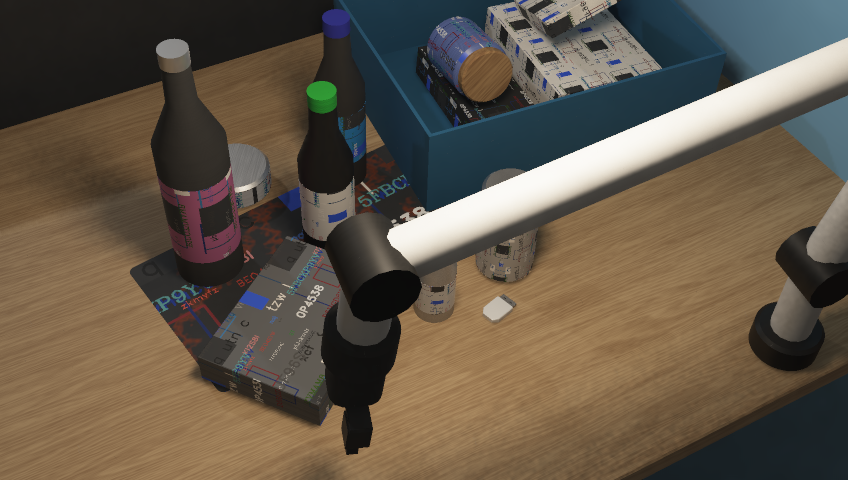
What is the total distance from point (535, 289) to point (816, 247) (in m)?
0.310

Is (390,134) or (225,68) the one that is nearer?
(390,134)

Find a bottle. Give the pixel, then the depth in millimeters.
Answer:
(324, 168), 1125 millimeters

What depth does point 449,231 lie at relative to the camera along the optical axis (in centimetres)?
79.3

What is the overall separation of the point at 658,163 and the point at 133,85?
921 mm

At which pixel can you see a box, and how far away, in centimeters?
(279,334), 111.6 centimeters

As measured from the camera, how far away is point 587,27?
4.707 ft

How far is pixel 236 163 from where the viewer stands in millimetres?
1291

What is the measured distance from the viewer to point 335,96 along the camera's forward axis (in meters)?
1.081

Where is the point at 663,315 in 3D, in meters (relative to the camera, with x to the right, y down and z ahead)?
(0.265, 0.084, 1.195)

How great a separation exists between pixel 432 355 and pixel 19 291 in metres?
0.463

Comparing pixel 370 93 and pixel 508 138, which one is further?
pixel 370 93

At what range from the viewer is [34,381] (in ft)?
3.657

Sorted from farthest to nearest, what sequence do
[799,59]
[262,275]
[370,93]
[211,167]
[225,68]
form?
[225,68]
[370,93]
[262,275]
[211,167]
[799,59]

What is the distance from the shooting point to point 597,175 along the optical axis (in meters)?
0.808

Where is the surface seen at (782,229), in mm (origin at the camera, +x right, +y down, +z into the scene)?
(428, -13, 1289)

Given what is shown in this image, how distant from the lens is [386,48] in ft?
4.873

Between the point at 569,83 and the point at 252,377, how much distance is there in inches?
21.87

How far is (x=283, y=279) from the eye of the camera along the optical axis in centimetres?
116.6
